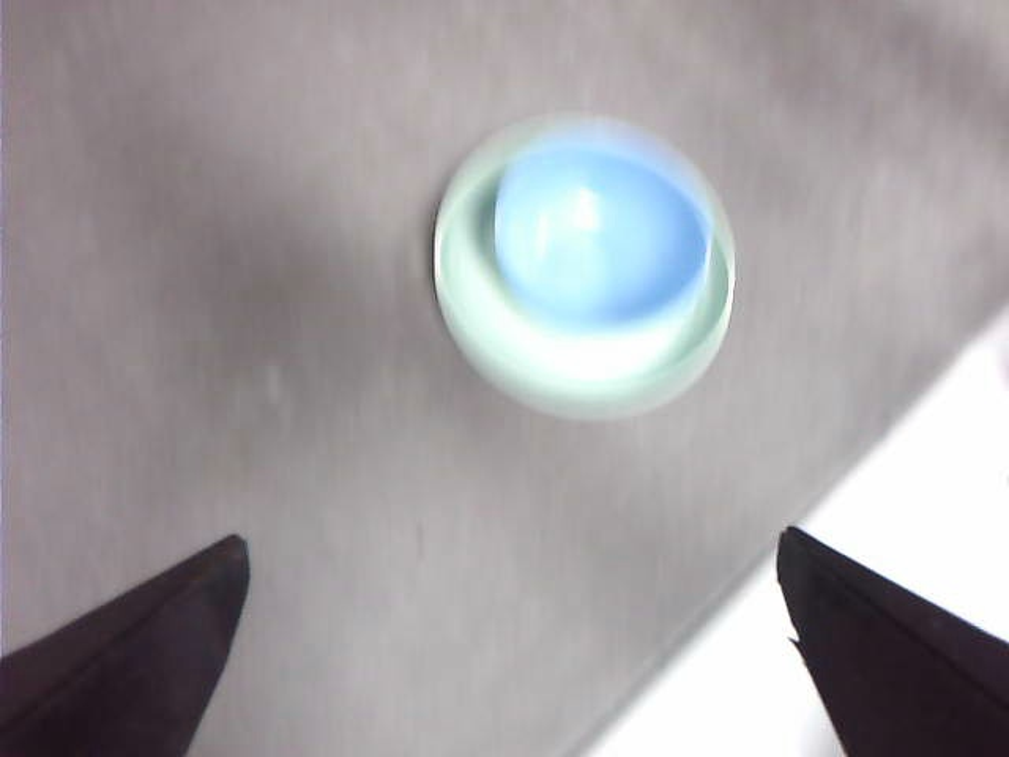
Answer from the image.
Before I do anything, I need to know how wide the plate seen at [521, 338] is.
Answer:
21.2 cm.
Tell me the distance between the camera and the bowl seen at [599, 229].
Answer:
49.0 cm.
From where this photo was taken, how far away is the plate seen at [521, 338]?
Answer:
46.5 cm.
